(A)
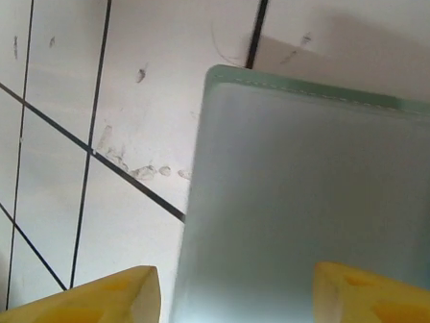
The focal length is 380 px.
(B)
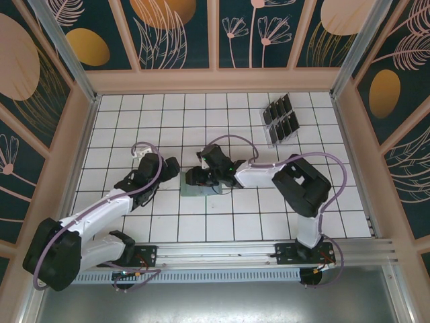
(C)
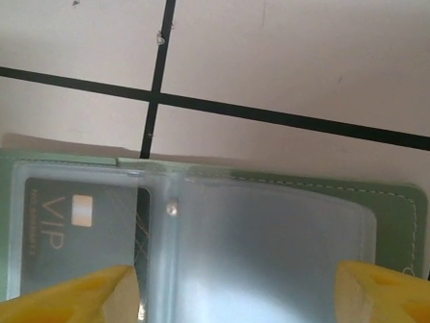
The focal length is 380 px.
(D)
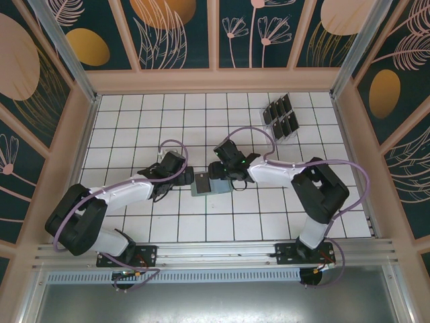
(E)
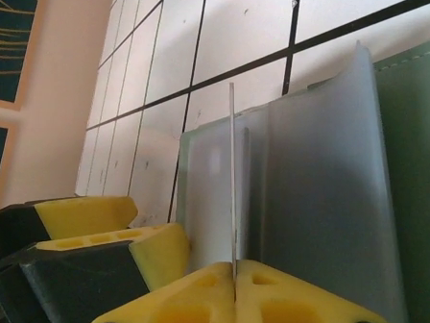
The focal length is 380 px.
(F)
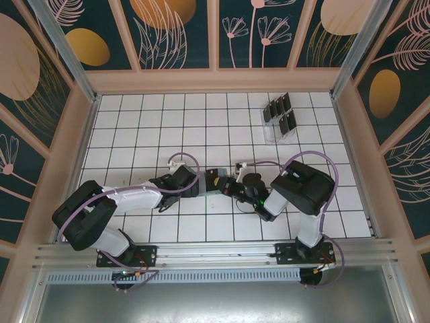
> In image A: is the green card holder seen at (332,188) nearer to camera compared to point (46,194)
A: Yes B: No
A
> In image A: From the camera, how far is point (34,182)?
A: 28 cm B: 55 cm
A
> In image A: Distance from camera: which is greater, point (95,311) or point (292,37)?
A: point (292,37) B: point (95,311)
A
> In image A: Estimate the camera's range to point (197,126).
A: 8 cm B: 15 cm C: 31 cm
B
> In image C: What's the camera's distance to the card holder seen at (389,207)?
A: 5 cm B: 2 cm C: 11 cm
C
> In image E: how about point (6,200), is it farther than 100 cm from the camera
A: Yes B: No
B
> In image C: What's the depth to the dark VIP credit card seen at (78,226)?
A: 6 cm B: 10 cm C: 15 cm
C
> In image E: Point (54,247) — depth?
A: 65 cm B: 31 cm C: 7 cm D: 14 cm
D
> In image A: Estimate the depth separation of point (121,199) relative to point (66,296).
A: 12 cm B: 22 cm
A
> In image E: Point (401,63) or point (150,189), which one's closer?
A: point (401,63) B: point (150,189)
A
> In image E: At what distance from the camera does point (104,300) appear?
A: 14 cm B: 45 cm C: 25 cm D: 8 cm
A
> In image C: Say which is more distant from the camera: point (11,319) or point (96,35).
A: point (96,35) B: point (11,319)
A
